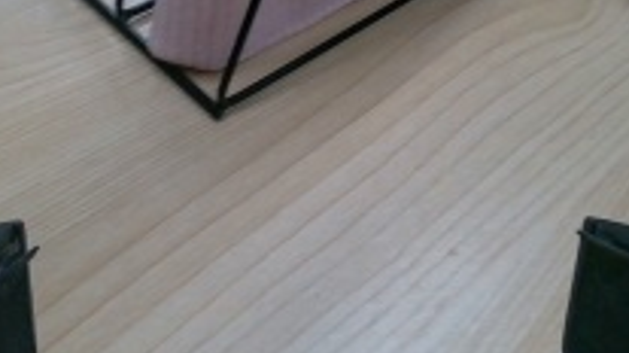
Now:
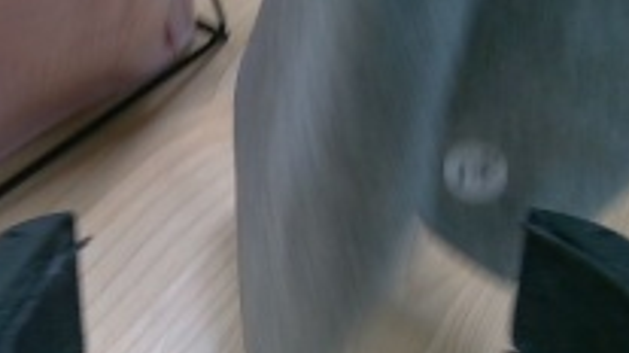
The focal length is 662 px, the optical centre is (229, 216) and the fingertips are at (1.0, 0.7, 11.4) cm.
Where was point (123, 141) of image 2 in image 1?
[436, 18]
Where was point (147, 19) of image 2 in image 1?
out of view
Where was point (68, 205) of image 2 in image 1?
[380, 77]
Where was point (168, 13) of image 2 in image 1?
out of view
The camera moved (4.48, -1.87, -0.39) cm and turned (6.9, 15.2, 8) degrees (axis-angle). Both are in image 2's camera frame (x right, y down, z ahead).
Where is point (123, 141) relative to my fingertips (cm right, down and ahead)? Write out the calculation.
Match in image 1: (436, 18)
Lens distortion: small
Corrected for the turn = (436, 18) rotated by (-6.9, -15.2, -8) degrees = (229, 95)
Parallax in x = 229 - 123 = 106 px
Pixels from centre = 229 - 229 = 0 px
Depth = (focal length * move right - pixels from centre * move ahead) / parallax = (662 * 4.48 - 0 * (-0.39)) / 106 = (2965.76 - 0) / 106 = 2965.76 / 106 = 28.0 cm
Right of the camera = (x - centre x) * depth / focal length = (123 - 229) * 28.0 / 662 = -4.5 cm
Down from the camera = (y - centre y) * depth / focal length = (141 - 216) * 28.0 / 662 = -3.2 cm
Offset = (right, down, depth) - fingertips = (-4.5, -3.2, 28.0) - (1.0, 0.7, 11.4) = (-5.5, -3.9, 16.6) cm
Would closing now pinch that exact spot? no
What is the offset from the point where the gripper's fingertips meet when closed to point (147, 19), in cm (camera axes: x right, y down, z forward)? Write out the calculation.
Match in image 1: out of view, so can't triangulate
Depth: about 27.1 cm
Right of the camera = (x - centre x) * depth / focal length = (147 - 229) * 27.1 / 662 = -3.4 cm
Down from the camera = (y - centre y) * depth / focal length = (19 - 216) * 27.1 / 662 = -8.1 cm
Offset = (right, down, depth) - fingertips = (-3.4, -8.1, 27.1) - (1.0, 0.7, 11.4) = (-4.4, -8.8, 15.7) cm
Would closing now pinch that exact spot? no
